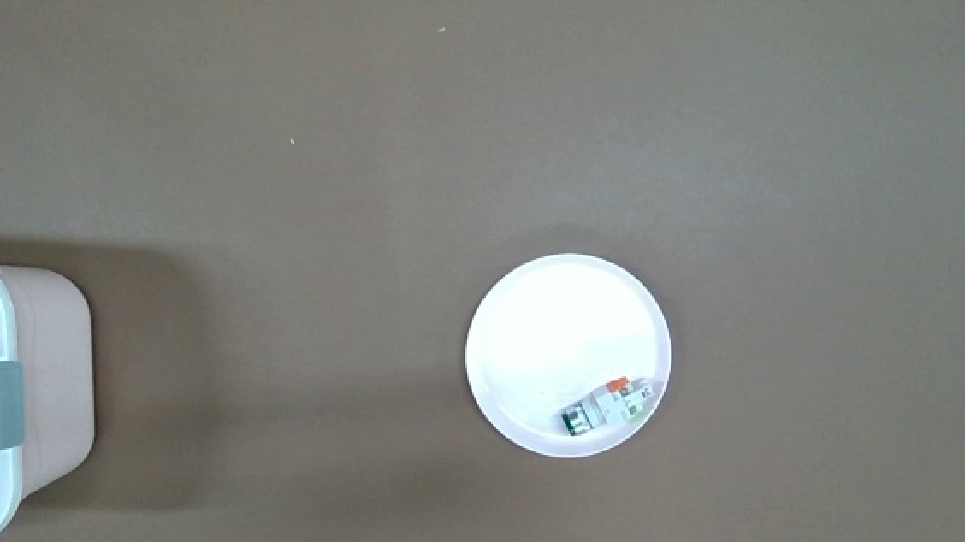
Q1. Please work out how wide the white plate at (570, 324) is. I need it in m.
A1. 0.185 meters

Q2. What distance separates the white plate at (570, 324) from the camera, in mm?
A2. 606 millimeters

